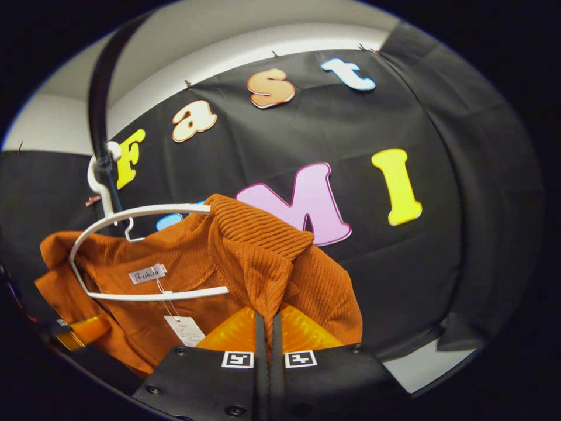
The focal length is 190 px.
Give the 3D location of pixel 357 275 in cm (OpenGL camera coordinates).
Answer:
(26.7, -24.8, -56.1)

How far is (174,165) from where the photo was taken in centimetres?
69.0

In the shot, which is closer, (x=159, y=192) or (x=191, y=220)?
(x=191, y=220)

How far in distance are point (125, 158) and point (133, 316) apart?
3.196 ft

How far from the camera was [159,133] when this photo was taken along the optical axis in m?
0.71

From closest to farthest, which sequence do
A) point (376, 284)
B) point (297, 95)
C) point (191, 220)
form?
point (191, 220) < point (376, 284) < point (297, 95)

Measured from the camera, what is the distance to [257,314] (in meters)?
0.11

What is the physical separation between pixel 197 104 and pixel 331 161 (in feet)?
2.27

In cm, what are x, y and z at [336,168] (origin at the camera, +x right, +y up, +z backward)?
(18.7, 16.0, -58.9)

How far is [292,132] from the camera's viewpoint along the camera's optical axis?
63.1cm

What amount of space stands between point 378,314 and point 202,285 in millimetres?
729

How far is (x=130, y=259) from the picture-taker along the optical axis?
142 millimetres

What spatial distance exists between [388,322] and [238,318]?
79.0 cm

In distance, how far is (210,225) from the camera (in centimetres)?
13.8

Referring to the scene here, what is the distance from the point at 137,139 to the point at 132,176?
0.24 meters

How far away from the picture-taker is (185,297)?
0.411ft

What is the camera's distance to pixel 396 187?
0.56m

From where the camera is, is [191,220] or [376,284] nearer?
[191,220]

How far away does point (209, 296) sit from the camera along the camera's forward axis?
128mm

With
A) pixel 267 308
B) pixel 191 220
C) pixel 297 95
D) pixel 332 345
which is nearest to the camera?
pixel 332 345

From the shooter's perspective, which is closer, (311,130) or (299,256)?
(299,256)

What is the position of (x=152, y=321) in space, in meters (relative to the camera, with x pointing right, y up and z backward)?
(-0.134, -0.134, -0.128)

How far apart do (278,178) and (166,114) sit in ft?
2.41
